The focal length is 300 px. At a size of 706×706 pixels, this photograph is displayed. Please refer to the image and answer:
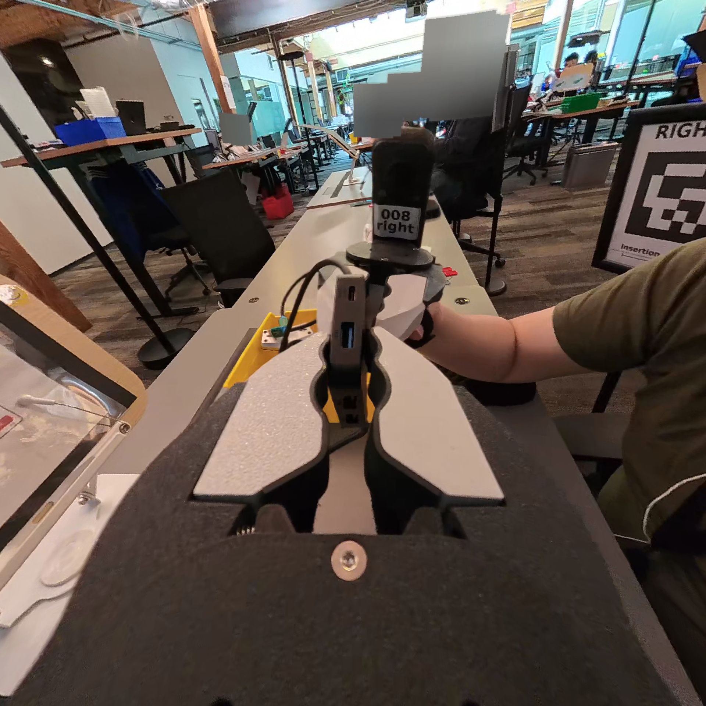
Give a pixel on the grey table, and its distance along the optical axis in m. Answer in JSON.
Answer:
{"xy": [183, 382], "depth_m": 0.636}

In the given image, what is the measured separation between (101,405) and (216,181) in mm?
1430

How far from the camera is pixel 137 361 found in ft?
6.779

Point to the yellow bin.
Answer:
(248, 363)

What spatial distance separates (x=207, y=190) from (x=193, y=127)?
1699 mm

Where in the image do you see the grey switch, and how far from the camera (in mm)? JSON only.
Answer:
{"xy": [345, 324], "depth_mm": 124}

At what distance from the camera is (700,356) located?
0.282 m

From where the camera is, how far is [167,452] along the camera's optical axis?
0.072 meters

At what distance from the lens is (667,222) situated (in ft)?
1.883

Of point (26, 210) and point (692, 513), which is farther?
point (26, 210)

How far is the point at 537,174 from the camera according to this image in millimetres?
4149

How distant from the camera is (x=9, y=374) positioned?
0.296 meters

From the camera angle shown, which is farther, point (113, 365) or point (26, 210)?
point (26, 210)

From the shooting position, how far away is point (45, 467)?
0.294m

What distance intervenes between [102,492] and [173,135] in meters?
2.894

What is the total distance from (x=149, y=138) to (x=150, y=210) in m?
0.666

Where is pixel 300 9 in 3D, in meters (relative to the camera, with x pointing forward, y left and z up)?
(4.457, 0.783, 5.170)

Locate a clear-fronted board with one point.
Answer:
[57,401]

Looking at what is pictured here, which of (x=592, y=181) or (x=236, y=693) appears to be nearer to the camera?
(x=236, y=693)

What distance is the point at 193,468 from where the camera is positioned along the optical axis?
0.068 metres

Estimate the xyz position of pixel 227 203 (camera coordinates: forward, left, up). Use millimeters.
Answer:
(1457, 619, 733)
